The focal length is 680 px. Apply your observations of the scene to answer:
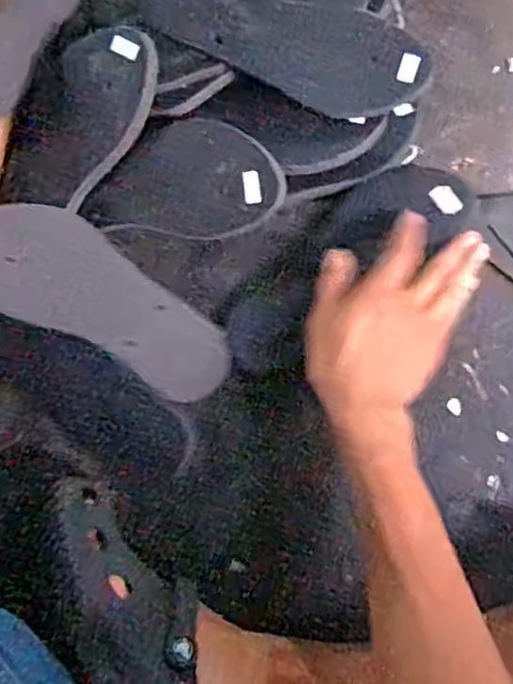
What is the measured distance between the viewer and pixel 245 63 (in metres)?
0.59

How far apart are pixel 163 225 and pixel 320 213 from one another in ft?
0.45

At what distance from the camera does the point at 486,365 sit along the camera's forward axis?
0.56 meters

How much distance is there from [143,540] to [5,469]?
0.375 feet

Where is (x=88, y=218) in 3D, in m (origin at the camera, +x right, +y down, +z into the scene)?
(-0.140, -0.110, 0.612)

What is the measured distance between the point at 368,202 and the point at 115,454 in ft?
0.95

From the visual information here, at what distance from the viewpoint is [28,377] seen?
22.73 inches

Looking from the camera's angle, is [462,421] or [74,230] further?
[74,230]

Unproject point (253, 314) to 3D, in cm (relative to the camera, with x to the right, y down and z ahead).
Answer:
(0.1, -2.7, 58.9)

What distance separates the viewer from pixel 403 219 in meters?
0.56

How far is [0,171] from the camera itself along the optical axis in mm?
638

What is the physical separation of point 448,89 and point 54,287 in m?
0.39

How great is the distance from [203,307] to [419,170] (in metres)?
0.23

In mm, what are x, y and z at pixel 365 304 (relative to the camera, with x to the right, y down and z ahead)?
(86, -31, 521)

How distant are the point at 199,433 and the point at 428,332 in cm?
20.4

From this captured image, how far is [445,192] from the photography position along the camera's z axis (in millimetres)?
573

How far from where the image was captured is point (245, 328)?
591 mm

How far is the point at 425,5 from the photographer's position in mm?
615

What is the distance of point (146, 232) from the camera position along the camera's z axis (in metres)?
0.60
